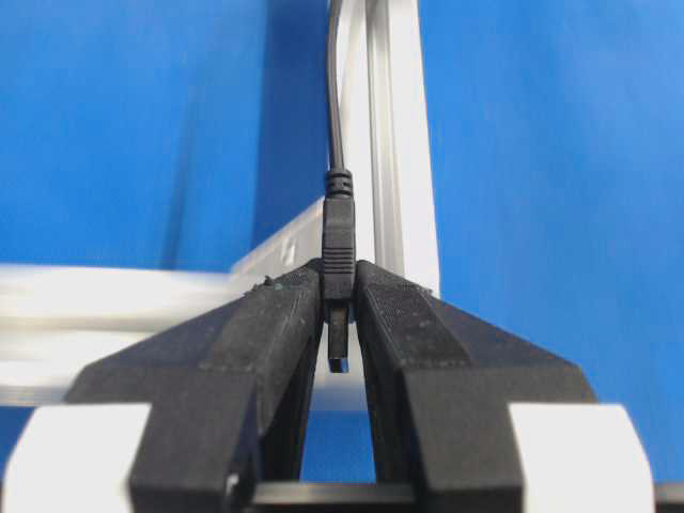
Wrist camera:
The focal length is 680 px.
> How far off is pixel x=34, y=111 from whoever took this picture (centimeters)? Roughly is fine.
23 centimeters
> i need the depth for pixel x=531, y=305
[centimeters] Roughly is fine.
22 centimeters
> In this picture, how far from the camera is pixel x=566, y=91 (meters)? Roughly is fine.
0.27 meters
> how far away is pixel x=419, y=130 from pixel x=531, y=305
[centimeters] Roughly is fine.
7 centimeters
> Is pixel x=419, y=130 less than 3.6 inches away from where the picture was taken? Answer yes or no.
No
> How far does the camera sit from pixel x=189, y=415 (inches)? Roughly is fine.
3 inches
